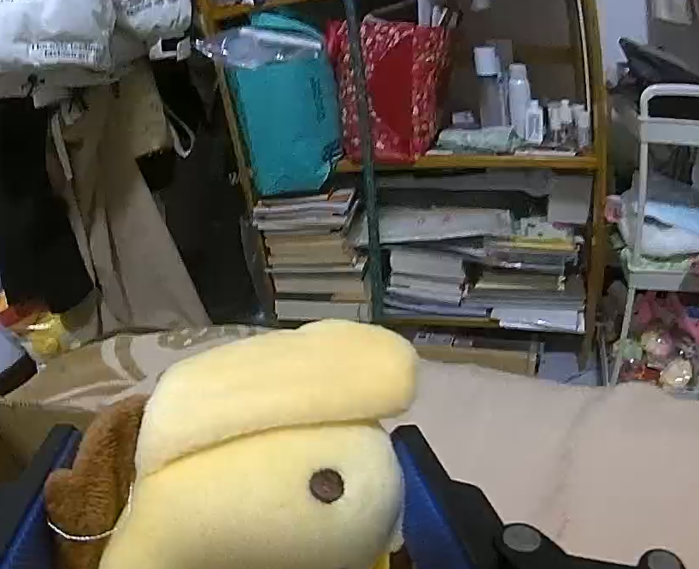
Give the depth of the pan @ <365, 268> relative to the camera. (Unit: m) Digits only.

Can't see any pan

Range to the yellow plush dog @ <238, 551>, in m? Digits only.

0.077

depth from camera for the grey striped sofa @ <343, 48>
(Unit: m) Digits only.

Not in view

